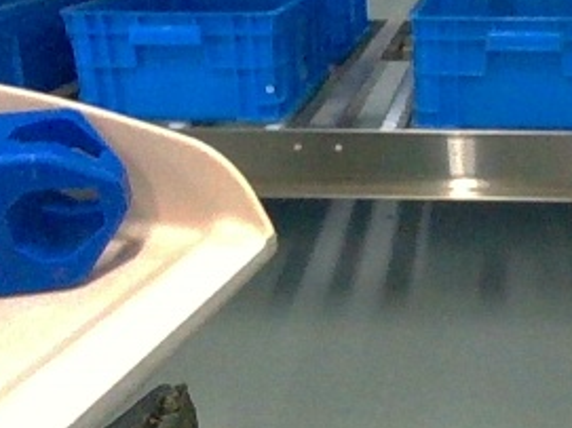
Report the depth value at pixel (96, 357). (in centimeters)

Roughly 24.7 cm.

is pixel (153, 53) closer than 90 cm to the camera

Nope.

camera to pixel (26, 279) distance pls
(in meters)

Roughly 0.277 m.

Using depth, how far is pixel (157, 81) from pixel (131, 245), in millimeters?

Roughly 1009 mm.

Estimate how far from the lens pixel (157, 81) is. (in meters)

Roughly 1.279 m.

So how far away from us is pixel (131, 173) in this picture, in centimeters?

Roughly 29.9 cm.

